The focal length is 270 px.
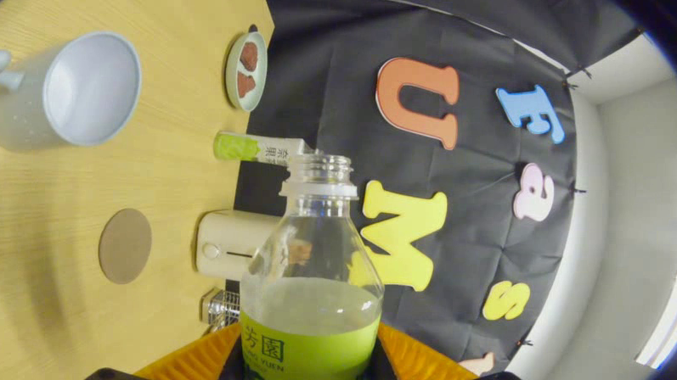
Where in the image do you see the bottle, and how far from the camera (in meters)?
(310, 312), 0.086 meters

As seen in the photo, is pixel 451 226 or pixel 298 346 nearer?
pixel 298 346

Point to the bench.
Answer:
(14, 244)

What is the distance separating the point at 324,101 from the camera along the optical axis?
771 millimetres

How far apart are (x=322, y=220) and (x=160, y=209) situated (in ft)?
1.42

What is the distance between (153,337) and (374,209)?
689mm

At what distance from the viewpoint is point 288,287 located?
0.297ft

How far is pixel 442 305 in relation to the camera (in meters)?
0.84

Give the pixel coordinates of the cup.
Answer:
(61, 92)

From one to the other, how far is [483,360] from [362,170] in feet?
3.67

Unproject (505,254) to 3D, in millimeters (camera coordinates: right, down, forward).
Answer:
(644, 255, 869)

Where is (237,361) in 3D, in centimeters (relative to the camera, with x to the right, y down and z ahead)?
(-4.3, 8.5, 9.0)

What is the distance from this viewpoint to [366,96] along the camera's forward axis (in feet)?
2.58

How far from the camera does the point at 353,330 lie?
0.287ft

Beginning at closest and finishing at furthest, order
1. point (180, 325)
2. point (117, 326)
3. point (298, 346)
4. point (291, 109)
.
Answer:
1. point (298, 346)
2. point (117, 326)
3. point (180, 325)
4. point (291, 109)

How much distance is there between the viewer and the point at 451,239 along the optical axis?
33.09 inches

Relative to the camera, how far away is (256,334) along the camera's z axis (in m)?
0.09

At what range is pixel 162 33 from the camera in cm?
27.9

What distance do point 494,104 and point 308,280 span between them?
103.4 centimetres
